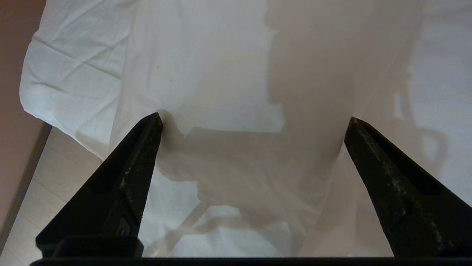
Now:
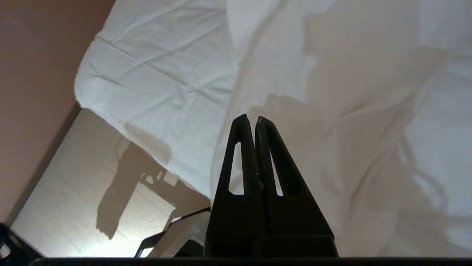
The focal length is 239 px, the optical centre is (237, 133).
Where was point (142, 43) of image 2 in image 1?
[80, 39]
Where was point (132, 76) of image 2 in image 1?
[73, 79]
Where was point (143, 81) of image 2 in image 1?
[85, 83]
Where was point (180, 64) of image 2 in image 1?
[122, 59]
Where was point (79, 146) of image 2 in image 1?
[61, 154]
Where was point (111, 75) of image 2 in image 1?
[52, 81]
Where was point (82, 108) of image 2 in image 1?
hidden
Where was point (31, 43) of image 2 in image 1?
out of view
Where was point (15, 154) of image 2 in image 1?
out of view
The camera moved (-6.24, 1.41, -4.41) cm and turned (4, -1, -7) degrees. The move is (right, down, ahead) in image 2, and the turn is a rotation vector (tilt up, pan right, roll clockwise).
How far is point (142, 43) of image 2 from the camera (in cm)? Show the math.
In image 1: (80, 39)
Lens distortion: small
Without the rotation = (80, 39) rotated by (-4, 1, 7) degrees = (101, 41)
Parallax in x = 101 − 142 = -41 px
Pixels from centre = 101 − 237 = -136 px
Depth = (focal length × move right − pixels from centre × move ahead) / parallax = (239 × (-6.24) − (-136) × (-4.41)) / (-41) = (-1491.36 − 599.76) / (-41) = -2091.12 / (-41) = 51.0 cm
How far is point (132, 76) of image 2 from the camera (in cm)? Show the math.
In image 1: (73, 79)
Lens distortion: small
Without the rotation = (73, 79) rotated by (-4, 1, 7) degrees = (88, 78)
Parallax in x = 88 − 132 = -44 px
Pixels from centre = 88 − 237 = -149 px
Depth = (focal length × move right − pixels from centre × move ahead) / parallax = (239 × (-6.24) − (-149) × (-4.41)) / (-44) = (-1491.36 − 657.09) / (-44) = -2148.45 / (-44) = 48.8 cm
